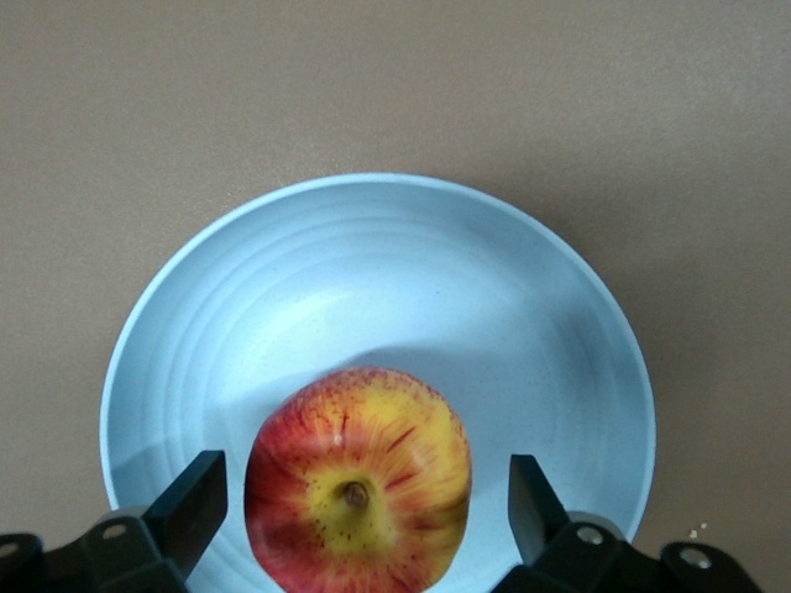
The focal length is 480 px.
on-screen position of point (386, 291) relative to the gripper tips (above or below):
Above.
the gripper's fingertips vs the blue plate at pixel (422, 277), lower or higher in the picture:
Lower.
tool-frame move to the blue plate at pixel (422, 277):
Right: 2 centimetres; up: 7 centimetres; forward: 3 centimetres.
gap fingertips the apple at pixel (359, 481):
3 centimetres.
